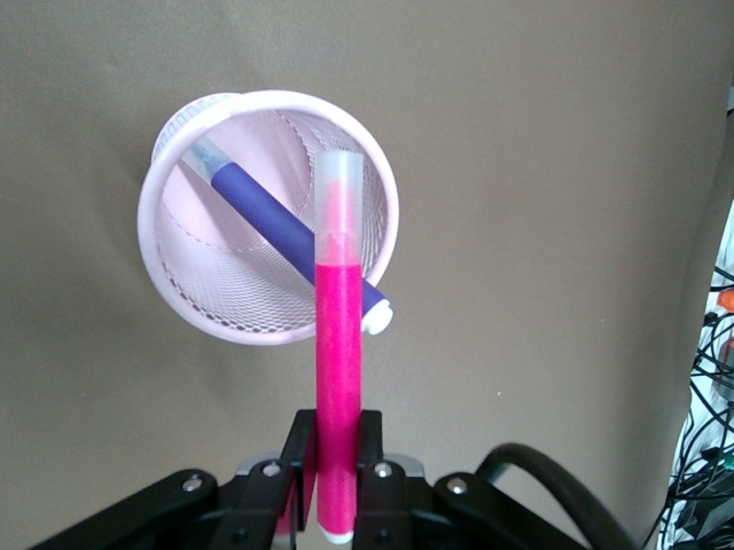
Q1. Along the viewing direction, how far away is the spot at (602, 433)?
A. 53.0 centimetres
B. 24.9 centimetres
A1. A

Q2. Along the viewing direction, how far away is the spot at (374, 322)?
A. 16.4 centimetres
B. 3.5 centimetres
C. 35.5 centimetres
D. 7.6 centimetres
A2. A

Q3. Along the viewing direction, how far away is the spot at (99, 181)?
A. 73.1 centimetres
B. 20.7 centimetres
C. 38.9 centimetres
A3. B

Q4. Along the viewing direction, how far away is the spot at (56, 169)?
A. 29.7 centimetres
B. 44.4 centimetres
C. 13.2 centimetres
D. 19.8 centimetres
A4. D

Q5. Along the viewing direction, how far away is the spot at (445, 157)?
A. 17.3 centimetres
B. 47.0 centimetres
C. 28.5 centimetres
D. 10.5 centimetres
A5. C

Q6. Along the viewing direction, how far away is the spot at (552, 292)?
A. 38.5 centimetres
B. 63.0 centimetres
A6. A

